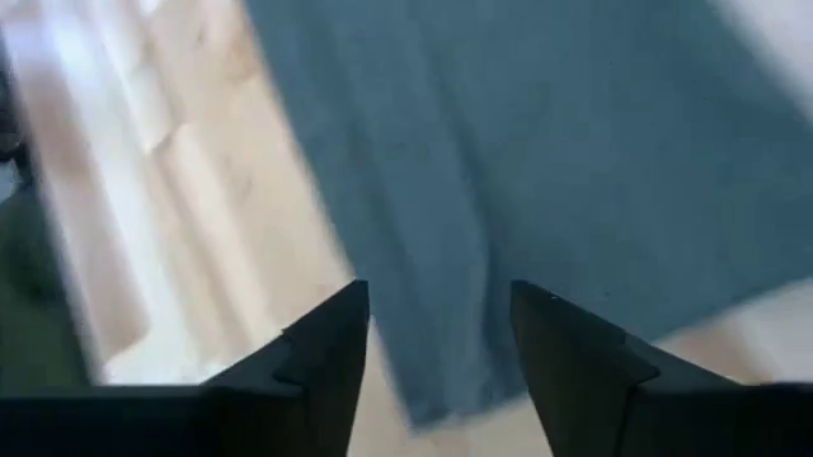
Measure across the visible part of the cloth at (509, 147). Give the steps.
Physical size ≈ 22.3 cm
Edges: (332, 219), (747, 53)
Size in pixels = √((747 − 332)² + (219 − 53)²) = 447 px
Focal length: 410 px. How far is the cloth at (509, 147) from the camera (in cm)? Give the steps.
Distance from the camera = focal length × physical size ÷ size in pixels = 410 × 22.3 ÷ 447 = 20.5 cm
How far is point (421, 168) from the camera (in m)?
0.23
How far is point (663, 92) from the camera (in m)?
0.20
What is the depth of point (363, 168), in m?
0.24
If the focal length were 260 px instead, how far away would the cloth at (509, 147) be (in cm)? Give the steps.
Distance from the camera = focal length × physical size ÷ size in pixels = 260 × 22.3 ÷ 447 = 13.0 cm
